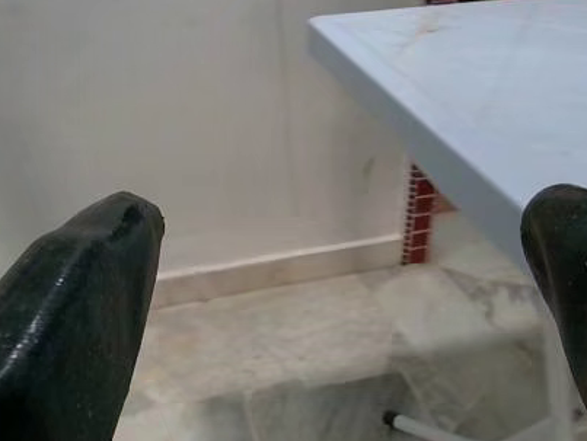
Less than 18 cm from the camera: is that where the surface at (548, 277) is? Yes.
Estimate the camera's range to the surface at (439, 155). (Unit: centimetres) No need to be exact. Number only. 45
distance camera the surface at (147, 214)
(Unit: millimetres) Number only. 97
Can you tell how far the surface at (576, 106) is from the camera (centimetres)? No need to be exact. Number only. 49
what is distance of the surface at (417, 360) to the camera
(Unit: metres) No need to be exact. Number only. 1.21
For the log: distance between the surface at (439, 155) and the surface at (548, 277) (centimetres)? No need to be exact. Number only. 37
